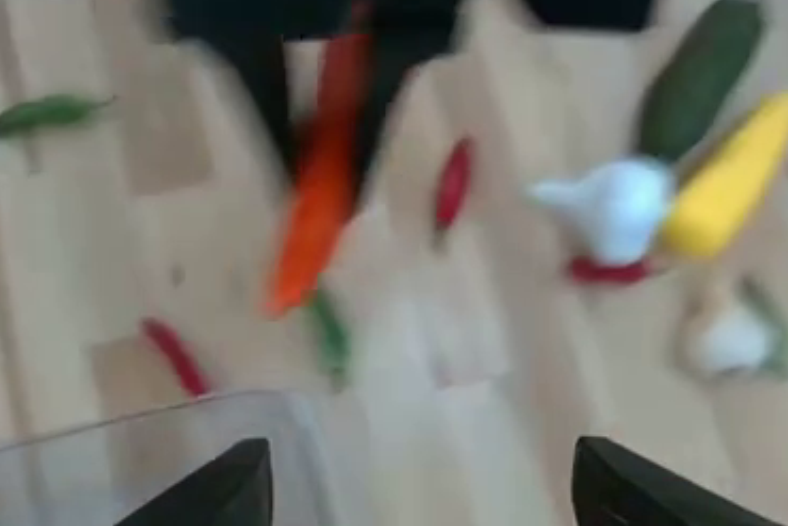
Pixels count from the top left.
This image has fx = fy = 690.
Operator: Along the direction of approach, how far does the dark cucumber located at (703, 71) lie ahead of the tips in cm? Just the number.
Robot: 32.6
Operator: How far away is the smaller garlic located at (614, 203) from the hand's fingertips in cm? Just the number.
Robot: 28.6
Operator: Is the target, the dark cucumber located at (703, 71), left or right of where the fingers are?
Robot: right
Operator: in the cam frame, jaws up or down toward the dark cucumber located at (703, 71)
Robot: up
